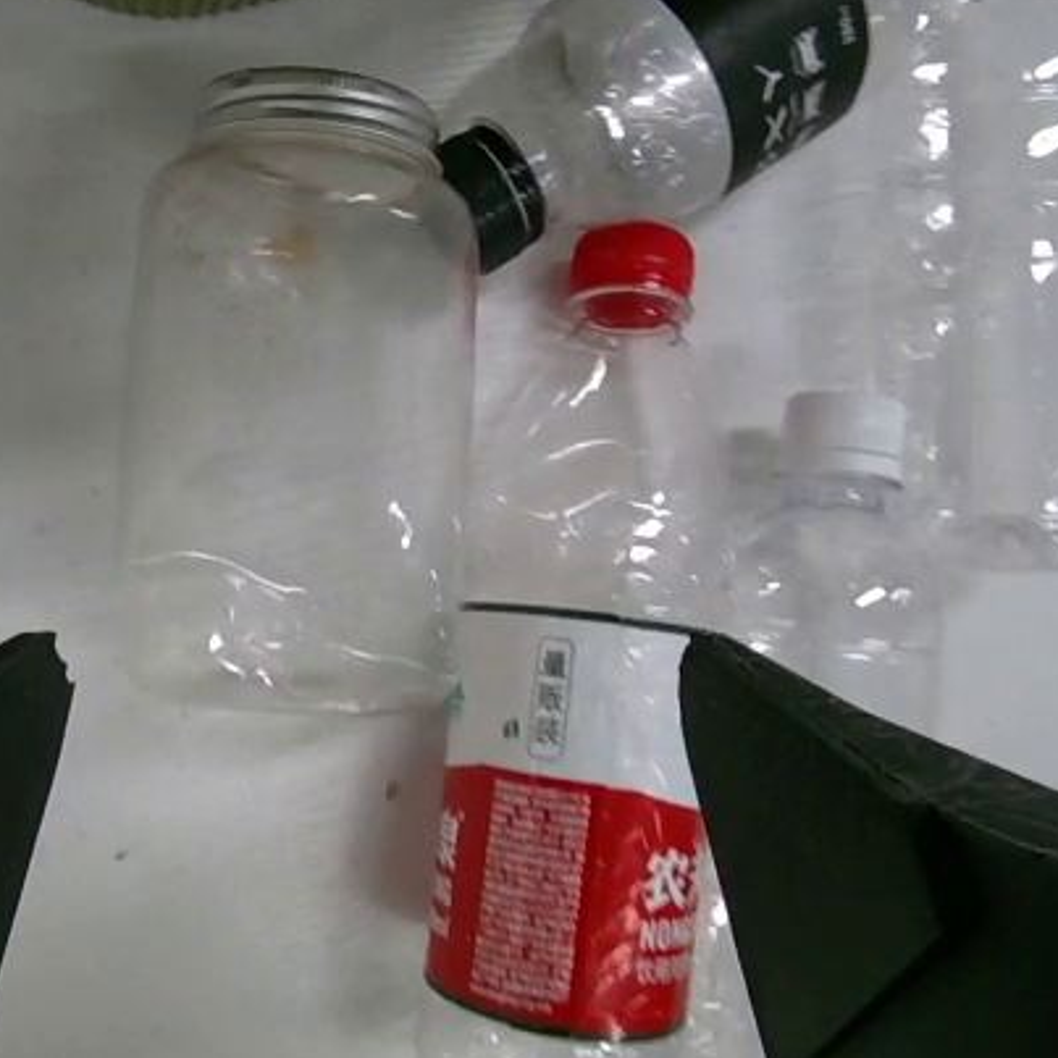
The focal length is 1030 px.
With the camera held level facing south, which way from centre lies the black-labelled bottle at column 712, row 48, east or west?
West
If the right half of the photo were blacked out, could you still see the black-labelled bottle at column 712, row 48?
No
